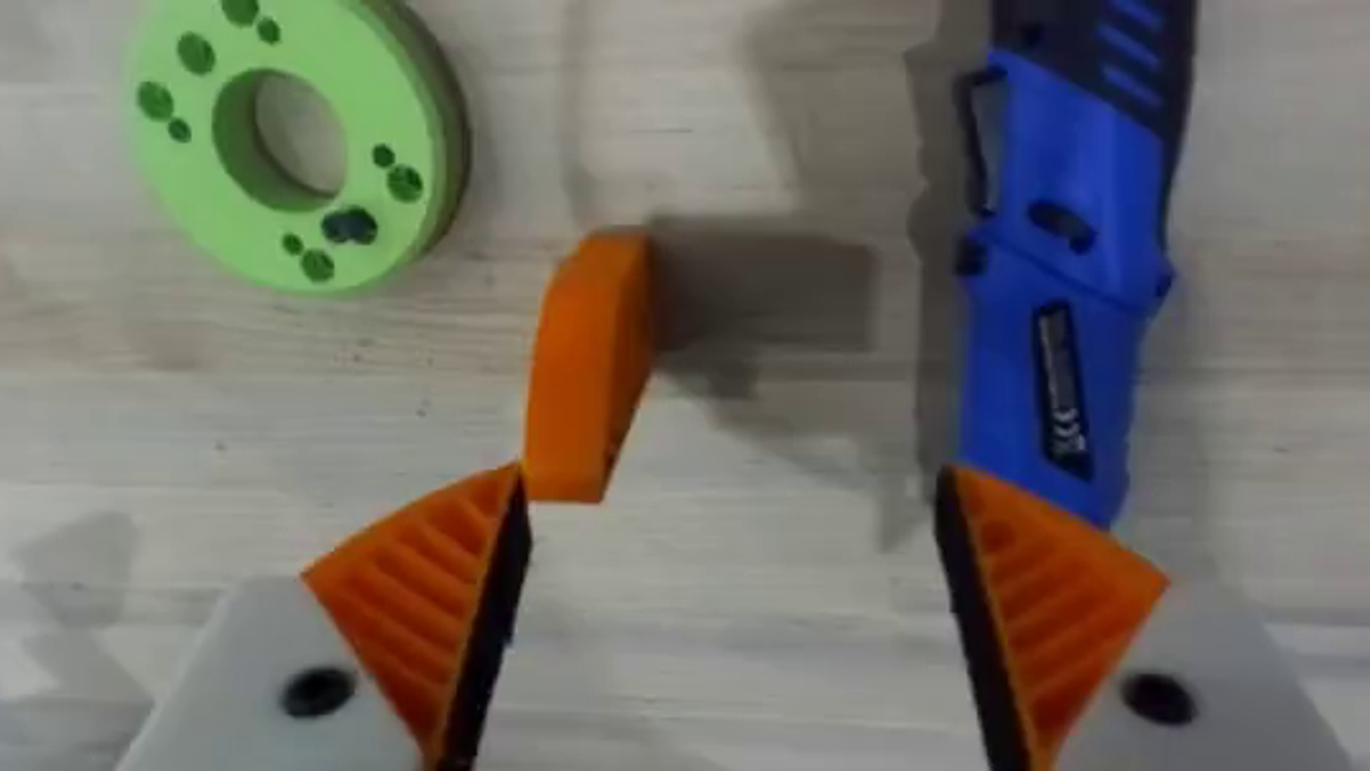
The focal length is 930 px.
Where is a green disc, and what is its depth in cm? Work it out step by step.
Position in the image: (320, 243)
Edges: (136, 146), (468, 146)
Apparent size = 468 - 136 = 332 px
Physical size ≈ 9.0 cm
Distance = focal length · physical size / apparent size = 930 · 9.0 / 332 = 25.2 cm
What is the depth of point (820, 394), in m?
0.294
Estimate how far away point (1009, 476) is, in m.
0.254
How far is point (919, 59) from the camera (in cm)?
24.7
